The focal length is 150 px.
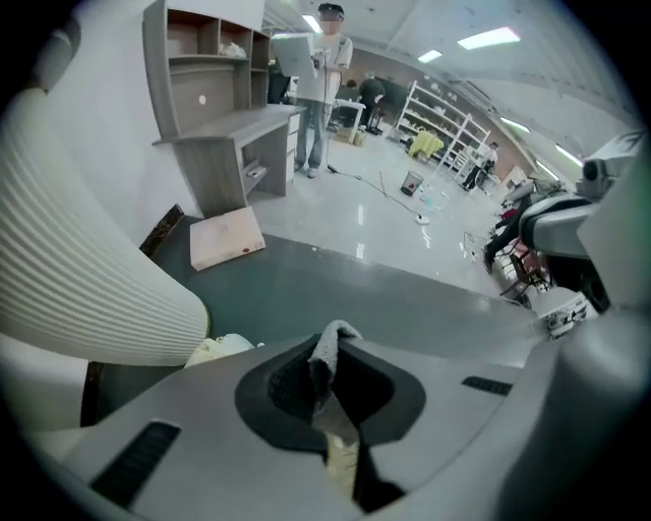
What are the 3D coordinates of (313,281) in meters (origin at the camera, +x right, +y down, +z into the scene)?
(-0.044, 0.089, 0.630)

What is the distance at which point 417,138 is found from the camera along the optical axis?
2818 mm

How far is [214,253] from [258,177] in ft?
2.437

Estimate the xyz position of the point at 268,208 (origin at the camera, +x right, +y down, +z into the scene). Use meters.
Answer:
(-0.483, -0.446, 1.242)

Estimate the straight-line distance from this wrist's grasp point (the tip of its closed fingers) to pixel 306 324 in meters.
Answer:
0.468

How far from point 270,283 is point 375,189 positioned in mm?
1693

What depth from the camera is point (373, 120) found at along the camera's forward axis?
11.160ft

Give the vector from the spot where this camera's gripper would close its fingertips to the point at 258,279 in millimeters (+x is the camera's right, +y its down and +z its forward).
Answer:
(-273, 26, 484)

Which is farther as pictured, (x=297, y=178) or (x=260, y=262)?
(x=297, y=178)

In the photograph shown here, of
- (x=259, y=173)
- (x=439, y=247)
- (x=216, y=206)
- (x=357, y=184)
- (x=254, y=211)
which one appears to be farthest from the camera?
(x=357, y=184)

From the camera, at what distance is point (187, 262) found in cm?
56.6

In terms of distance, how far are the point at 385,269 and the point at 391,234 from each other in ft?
2.428

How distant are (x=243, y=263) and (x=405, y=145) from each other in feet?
17.175

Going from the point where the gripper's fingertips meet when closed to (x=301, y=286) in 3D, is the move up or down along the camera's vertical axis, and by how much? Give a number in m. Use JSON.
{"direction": "down", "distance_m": 0.054}

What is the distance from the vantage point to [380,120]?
3535mm

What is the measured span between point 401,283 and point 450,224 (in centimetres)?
175.8

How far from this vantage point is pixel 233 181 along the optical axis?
23.94 inches

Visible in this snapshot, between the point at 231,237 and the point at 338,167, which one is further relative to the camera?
the point at 338,167

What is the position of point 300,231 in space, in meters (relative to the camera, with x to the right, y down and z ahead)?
(-0.184, -0.220, 1.167)

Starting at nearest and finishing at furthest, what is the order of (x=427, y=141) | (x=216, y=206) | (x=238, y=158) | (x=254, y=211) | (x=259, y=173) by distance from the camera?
(x=238, y=158), (x=216, y=206), (x=259, y=173), (x=254, y=211), (x=427, y=141)

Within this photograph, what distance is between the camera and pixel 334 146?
7.614ft

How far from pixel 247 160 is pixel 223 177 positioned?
2.313 feet

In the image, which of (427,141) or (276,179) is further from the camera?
(427,141)

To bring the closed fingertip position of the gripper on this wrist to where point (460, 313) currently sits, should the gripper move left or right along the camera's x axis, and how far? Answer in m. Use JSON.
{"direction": "right", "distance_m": 0.733}

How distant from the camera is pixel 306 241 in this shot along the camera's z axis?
112.6 cm

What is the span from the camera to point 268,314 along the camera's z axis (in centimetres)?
53.0

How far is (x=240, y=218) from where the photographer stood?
0.673 meters
